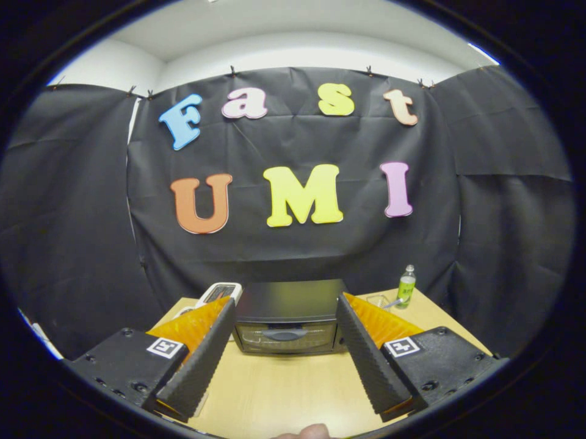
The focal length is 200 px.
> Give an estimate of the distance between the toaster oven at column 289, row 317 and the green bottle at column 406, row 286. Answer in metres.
0.456 m.
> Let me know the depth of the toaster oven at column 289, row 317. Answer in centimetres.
41.8 cm.
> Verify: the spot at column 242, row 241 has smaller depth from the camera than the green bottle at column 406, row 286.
No.
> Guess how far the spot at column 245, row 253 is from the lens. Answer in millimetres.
881 mm.
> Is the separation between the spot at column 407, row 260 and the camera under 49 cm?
No.
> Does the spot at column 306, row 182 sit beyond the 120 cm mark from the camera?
No.
